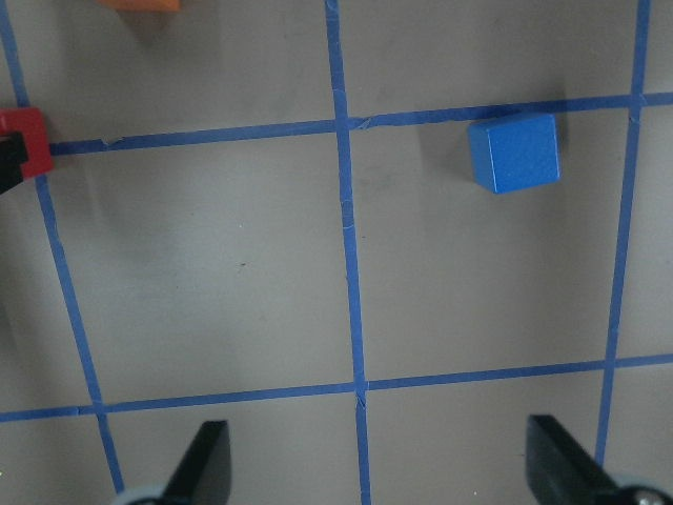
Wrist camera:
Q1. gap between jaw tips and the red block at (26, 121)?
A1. 34.8 centimetres

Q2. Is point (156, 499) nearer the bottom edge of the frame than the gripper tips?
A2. Yes

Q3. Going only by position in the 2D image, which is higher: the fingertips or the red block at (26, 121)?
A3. The red block at (26, 121)

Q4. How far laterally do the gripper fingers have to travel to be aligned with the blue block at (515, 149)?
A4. Right by 11.4 centimetres

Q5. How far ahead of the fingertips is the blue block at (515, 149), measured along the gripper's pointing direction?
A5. 20.3 centimetres

